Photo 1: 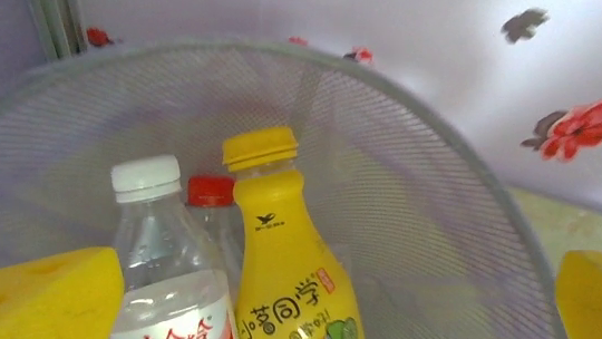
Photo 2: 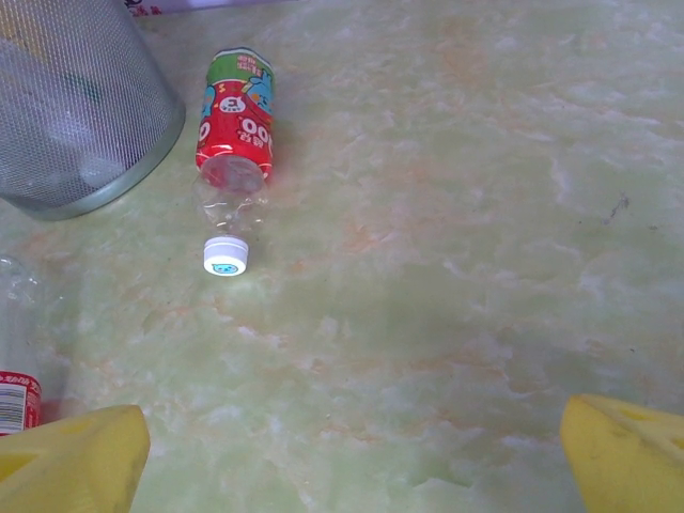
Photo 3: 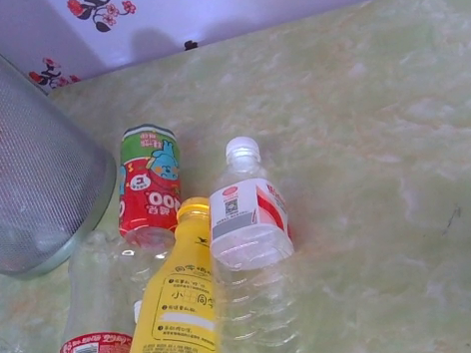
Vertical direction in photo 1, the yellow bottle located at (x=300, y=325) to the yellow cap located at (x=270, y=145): up.
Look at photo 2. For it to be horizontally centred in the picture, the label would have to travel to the right.
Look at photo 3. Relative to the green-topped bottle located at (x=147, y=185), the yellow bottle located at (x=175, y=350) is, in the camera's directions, 59 millimetres right, 126 millimetres down and 112 millimetres back.
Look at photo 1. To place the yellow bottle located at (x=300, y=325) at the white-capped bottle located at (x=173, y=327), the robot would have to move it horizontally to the left in the image.
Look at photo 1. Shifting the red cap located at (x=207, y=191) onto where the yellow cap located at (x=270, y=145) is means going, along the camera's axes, 46 millimetres right, 33 millimetres up and 40 millimetres back.
